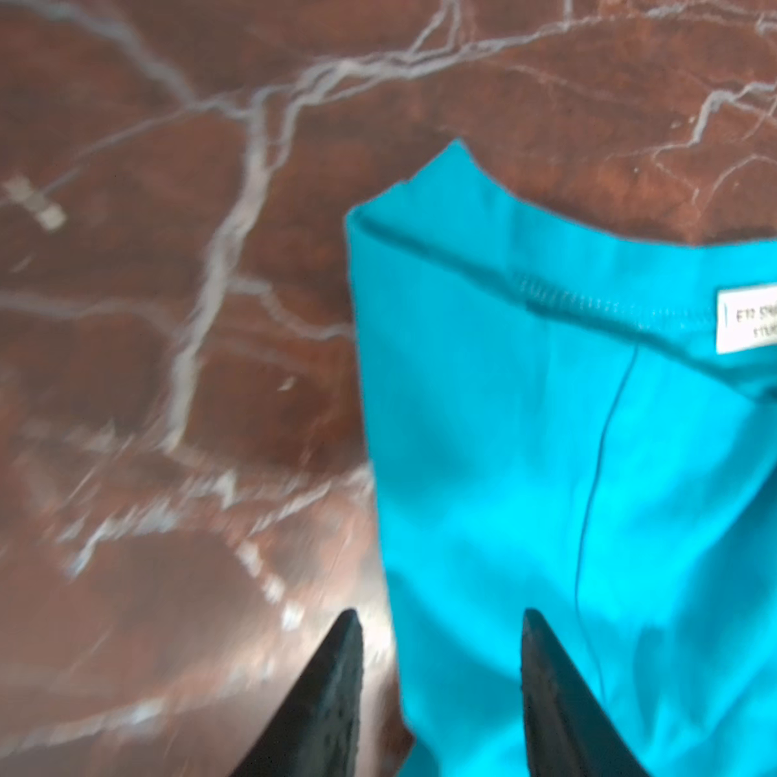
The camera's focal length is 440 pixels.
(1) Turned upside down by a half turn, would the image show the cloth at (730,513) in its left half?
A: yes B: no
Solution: A
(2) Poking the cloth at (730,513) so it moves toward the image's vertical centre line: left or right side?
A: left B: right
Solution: B
